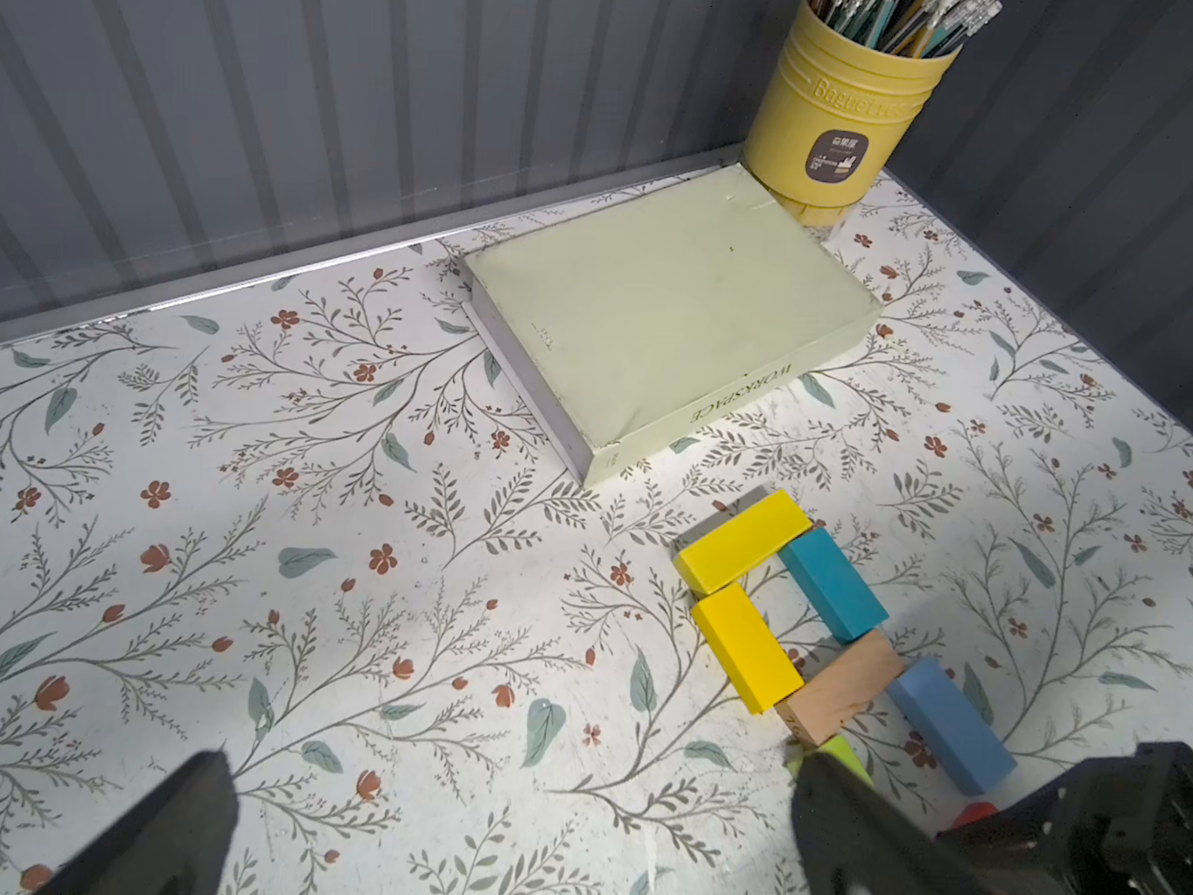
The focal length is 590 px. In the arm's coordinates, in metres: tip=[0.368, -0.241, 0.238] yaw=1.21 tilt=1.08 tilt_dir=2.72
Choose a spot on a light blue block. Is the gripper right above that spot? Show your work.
Light blue block: at (962, 741)
Spot straight below the gripper: (458, 849)
Gap right in the picture: about 0.263 m
Gap up in the picture: about 0.045 m
Picture right, in the arm's axes = (cos(yaw), sin(yaw)) = (cos(1.21), sin(1.21)) = (0.353, 0.936)
Picture up, in the arm's axes = (-sin(yaw), cos(yaw)) = (-0.936, 0.353)
Move = gap right * picture right + gap up * picture up = 0.263 * (0.353, 0.936) + 0.045 * (-0.936, 0.353) = (0.051, 0.262) m
New position = tip + move = (0.368, -0.241) + (0.051, 0.262) = (0.419, 0.021) m
Distance to move = sqrt(0.051^2 + 0.262^2) = 0.267 m
Lined up (within 0.02 m)? 0.267 >= 0.02, so no
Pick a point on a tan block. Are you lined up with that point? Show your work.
Tan block: at (846, 686)
Spot straight below the gripper: (458, 849)
Gap right in the picture: about 0.206 m
Gap up in the picture: about 0.070 m
Picture right, in the arm's axes = (cos(yaw), sin(yaw)) = (cos(1.21), sin(1.21)) = (0.353, 0.936)
Picture up, in the arm's axes = (-sin(yaw), cos(yaw)) = (-0.936, 0.353)
Move = gap right * picture right + gap up * picture up = 0.206 * (0.353, 0.936) + 0.070 * (-0.936, 0.353) = (0.007, 0.218) m
New position = tip + move = (0.368, -0.241) + (0.007, 0.218) = (0.375, -0.023) m
Distance to move = sqrt(0.007^2 + 0.218^2) = 0.218 m
Lined up (within 0.02 m)? 0.218 >= 0.02, so no
